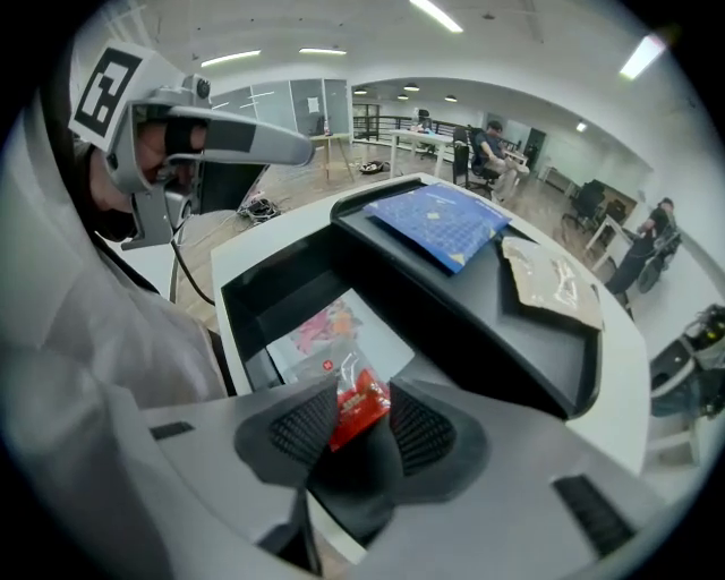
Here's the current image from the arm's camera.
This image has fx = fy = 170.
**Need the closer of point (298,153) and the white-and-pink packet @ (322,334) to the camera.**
point (298,153)

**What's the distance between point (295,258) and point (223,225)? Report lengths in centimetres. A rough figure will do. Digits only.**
256

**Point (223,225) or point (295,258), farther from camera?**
point (223,225)

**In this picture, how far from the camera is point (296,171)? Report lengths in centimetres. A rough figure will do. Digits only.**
286

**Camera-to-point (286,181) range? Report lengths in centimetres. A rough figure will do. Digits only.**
253

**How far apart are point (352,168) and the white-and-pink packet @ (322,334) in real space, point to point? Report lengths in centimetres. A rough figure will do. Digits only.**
348

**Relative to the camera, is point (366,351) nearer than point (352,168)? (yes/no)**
yes

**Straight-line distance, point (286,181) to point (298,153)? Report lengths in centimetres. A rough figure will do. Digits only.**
334

